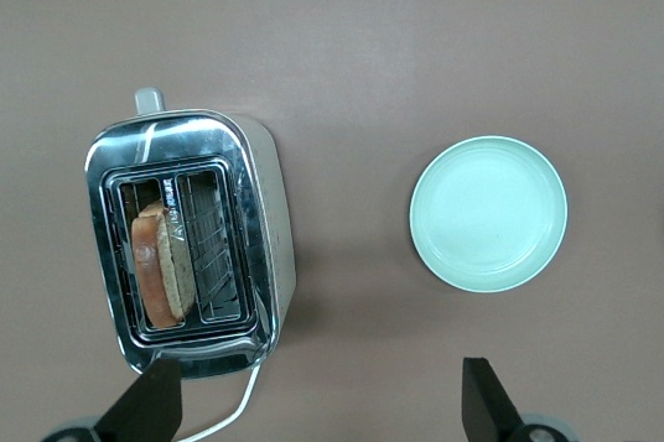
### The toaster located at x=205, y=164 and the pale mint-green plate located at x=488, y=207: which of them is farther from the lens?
the pale mint-green plate

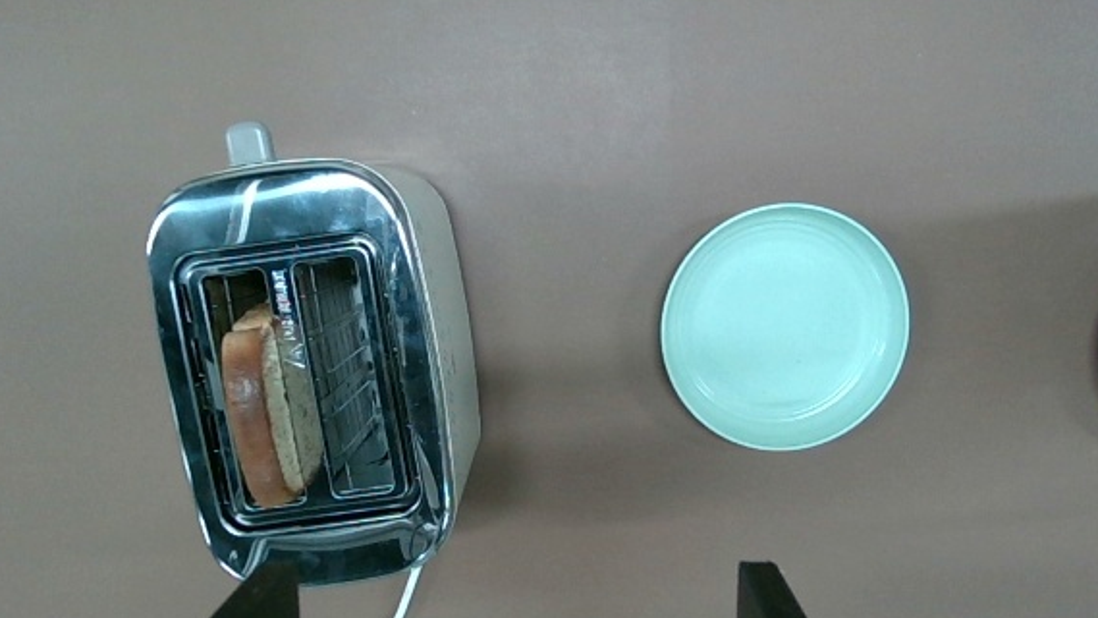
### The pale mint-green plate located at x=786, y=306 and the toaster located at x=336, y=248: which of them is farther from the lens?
the pale mint-green plate

